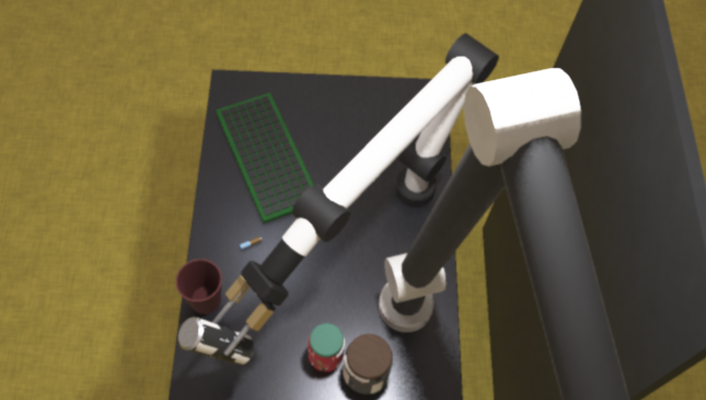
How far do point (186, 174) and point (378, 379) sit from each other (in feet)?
4.546

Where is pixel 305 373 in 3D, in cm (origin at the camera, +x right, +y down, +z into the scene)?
(-8.9, 32.7, 142.6)

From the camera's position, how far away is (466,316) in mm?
2326

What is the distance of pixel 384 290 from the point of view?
4.841 feet

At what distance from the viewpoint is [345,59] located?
278.4 centimetres

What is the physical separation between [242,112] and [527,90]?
3.440ft

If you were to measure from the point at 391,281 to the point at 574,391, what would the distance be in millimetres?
646

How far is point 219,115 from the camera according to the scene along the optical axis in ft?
5.514

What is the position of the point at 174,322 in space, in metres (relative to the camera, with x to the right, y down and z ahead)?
(-0.538, 0.369, 2.274)

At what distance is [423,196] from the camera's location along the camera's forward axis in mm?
1581

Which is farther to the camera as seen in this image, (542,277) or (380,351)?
(380,351)

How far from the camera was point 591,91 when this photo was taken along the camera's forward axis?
1.478m

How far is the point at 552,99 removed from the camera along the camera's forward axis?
72.1cm

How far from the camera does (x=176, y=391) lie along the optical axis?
139.8 cm

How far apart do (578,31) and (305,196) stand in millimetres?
738

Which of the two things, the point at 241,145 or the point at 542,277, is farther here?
the point at 241,145

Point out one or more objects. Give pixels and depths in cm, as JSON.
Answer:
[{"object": "jar", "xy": [368, 364], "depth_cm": 133.3}, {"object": "keyboard", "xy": [265, 155], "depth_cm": 163.3}, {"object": "cup", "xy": [200, 285], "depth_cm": 148.9}]
